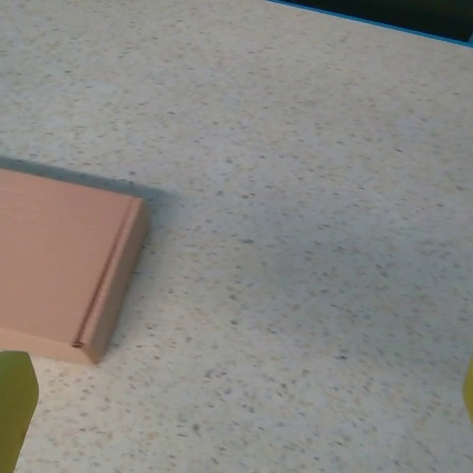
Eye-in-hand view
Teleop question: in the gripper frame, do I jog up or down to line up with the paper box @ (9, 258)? Shift down.
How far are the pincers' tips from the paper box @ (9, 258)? 0.22 m from the fingertips.
